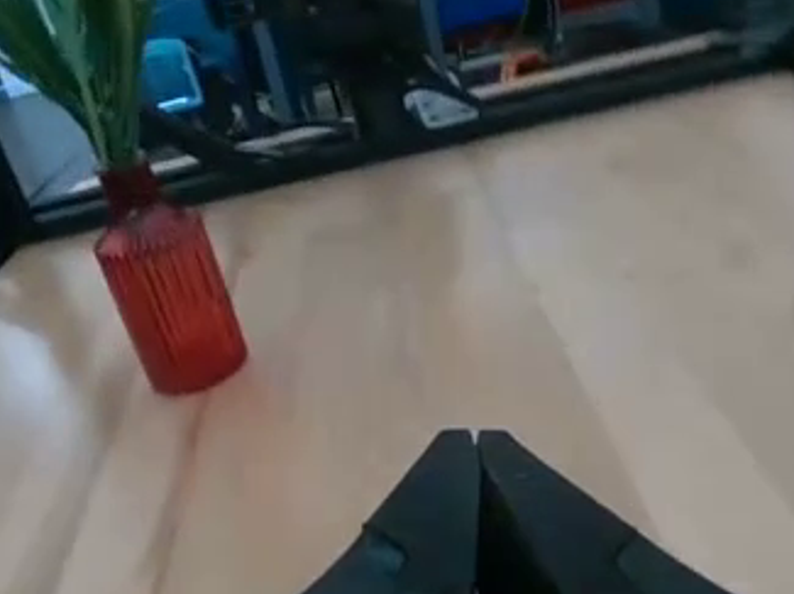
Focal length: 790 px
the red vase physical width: 6 cm
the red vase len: 12 cm
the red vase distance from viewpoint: 41 cm
